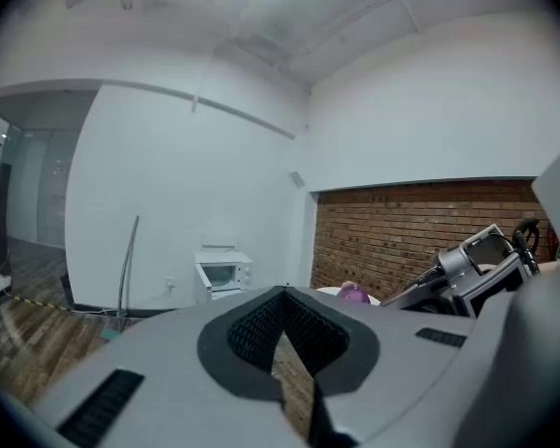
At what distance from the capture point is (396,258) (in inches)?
43.59

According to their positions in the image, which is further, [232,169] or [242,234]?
[242,234]

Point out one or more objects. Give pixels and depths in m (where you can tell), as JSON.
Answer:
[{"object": "microwave", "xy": [223, 273], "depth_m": 1.291}, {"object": "eggplant", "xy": [352, 292]}]

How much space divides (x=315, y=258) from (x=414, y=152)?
1526 mm

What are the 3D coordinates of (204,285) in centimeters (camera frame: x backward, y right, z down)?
(-74.9, -41.2, 33.9)

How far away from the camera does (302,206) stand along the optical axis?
70.70 inches

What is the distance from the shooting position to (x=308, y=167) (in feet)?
5.867

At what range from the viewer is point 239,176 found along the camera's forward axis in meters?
1.425

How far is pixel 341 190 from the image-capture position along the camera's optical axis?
5.255ft

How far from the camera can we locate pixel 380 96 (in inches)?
38.80

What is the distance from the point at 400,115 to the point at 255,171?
148.1cm

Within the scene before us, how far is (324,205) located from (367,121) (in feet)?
3.410

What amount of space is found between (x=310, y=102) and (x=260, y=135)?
1035mm

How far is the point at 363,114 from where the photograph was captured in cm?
115.8

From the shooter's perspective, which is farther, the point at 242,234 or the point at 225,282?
the point at 242,234

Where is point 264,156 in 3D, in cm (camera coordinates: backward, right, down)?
(-156.4, -17.8, -74.5)

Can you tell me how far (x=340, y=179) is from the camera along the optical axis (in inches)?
55.84

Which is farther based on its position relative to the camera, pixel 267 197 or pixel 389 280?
pixel 267 197
